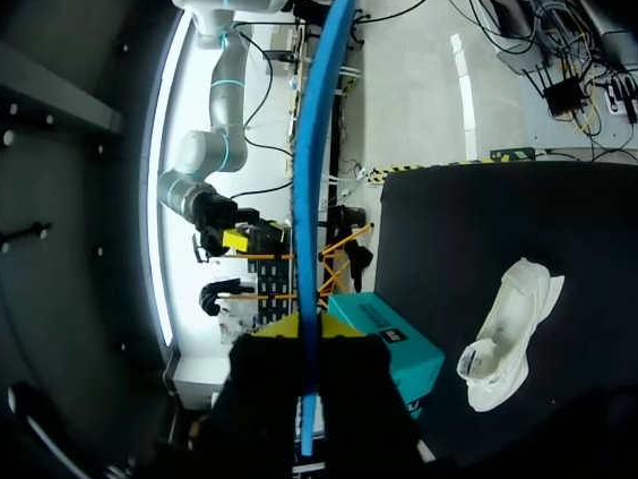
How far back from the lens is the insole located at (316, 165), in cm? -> 7
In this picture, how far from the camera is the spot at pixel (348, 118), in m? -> 2.84
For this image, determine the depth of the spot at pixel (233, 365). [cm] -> 7
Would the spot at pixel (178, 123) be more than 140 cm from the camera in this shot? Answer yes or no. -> Yes.
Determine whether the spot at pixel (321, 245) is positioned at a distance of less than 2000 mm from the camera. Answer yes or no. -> No.
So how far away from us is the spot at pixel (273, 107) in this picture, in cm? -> 285
